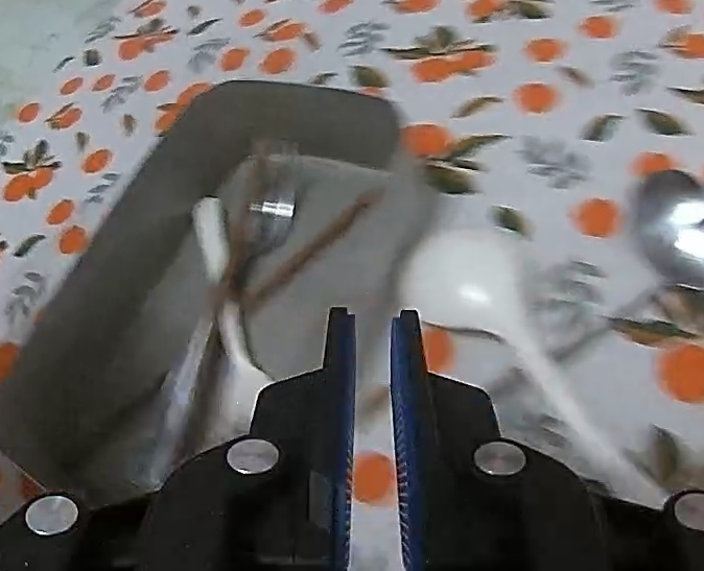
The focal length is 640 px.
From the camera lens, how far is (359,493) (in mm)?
242

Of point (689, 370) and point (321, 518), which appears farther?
point (689, 370)

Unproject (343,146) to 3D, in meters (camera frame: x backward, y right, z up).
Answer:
(-0.312, -0.004, 0.068)

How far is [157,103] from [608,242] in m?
0.298

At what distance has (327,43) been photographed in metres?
0.385

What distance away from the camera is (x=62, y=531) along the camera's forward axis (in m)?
0.070

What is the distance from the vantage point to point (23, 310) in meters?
0.340

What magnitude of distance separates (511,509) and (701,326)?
19.8 cm

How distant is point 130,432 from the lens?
0.280 m

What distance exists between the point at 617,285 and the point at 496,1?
0.698 feet

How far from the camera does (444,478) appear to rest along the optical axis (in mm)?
84

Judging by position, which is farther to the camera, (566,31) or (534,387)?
(566,31)

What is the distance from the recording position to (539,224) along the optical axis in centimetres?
28.0

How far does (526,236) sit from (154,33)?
33.5 centimetres

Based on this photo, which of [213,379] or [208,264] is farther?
[208,264]

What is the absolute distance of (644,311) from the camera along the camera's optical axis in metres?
0.245

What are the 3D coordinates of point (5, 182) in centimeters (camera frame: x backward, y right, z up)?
(-41.0, -24.8, 6.5)
